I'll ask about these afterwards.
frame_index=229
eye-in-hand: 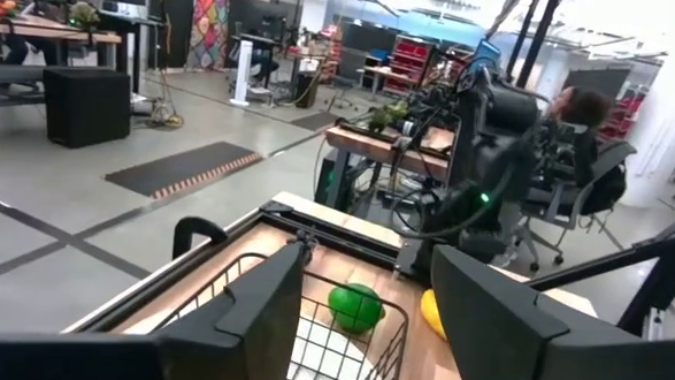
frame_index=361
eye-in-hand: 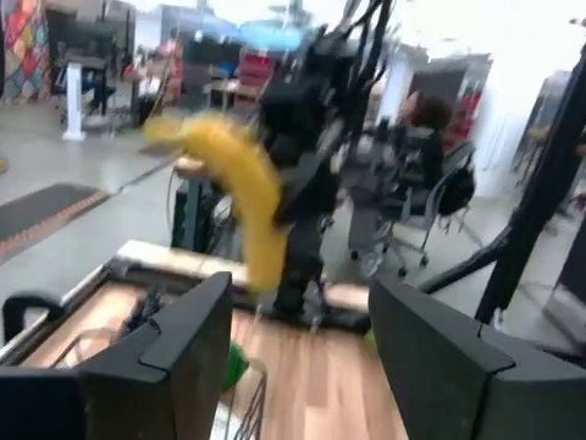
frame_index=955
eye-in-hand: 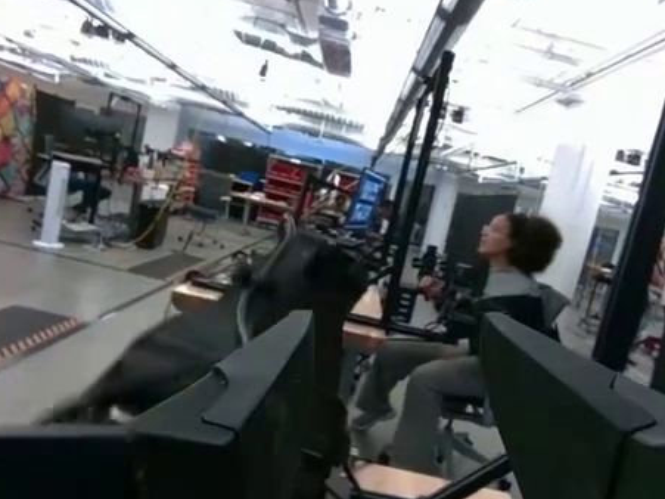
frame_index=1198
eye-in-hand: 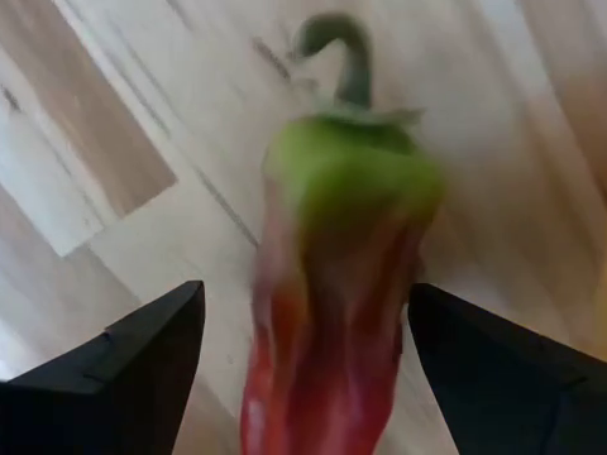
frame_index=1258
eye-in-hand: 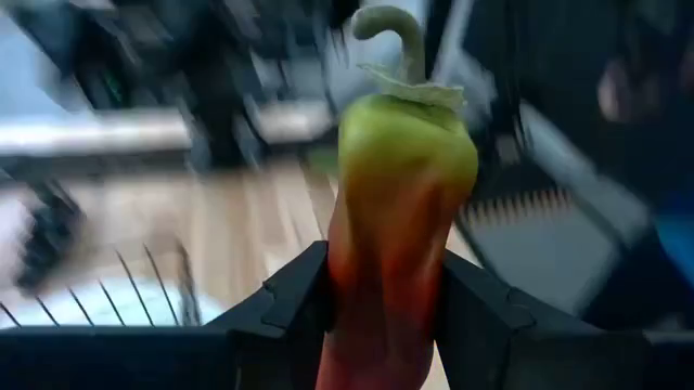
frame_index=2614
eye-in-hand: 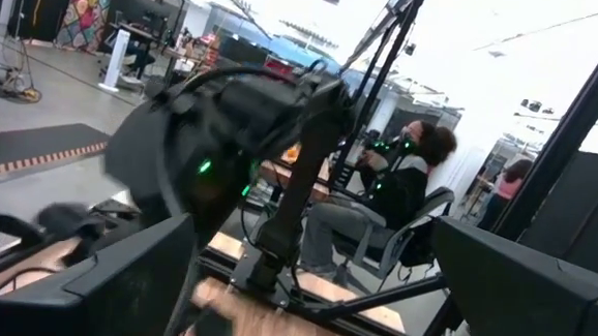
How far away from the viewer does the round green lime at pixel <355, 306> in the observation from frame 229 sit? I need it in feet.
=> 1.8 ft.
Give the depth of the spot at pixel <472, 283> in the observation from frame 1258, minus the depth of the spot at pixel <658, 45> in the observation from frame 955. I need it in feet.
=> -10.6 ft.
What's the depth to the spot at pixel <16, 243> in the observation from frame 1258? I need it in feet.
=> 1.5 ft.
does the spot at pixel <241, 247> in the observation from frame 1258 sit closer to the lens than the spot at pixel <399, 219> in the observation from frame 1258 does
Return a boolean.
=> False
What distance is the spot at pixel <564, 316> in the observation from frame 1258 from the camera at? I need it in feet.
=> 0.2 ft.
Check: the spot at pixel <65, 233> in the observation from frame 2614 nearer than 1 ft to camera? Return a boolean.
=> False
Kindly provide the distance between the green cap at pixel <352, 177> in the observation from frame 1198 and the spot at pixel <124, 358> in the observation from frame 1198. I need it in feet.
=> 0.2 ft.
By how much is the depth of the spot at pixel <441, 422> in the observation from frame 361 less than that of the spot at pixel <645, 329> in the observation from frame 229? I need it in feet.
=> 1.7 ft.
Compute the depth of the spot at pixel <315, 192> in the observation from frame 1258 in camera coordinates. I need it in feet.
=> 2.0 ft.
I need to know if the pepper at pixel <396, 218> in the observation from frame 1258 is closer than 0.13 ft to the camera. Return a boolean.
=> False
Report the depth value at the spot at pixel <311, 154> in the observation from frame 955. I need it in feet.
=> 18.2 ft.
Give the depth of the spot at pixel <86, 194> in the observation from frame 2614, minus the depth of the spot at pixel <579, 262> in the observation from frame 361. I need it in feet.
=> -2.6 ft.
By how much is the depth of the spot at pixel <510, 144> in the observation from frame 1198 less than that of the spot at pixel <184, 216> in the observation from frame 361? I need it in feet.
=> 6.7 ft.
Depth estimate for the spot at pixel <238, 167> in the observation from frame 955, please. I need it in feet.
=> 18.5 ft.
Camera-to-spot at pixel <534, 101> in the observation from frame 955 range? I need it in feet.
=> 15.8 ft.
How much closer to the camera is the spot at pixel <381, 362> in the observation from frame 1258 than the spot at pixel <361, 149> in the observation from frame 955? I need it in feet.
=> 17.7 ft.
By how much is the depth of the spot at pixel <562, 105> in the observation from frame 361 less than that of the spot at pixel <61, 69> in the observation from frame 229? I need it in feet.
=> 7.4 ft.
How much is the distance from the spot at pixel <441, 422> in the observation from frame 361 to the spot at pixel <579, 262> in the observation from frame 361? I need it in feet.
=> 12.1 ft.
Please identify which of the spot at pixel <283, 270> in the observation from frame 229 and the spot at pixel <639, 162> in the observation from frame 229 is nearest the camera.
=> The spot at pixel <283, 270> in the observation from frame 229.
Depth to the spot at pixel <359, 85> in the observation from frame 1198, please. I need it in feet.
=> 0.3 ft.
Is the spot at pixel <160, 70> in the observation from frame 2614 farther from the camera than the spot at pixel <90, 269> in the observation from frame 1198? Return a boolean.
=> True
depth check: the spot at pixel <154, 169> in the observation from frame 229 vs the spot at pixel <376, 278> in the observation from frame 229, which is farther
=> The spot at pixel <154, 169> in the observation from frame 229.
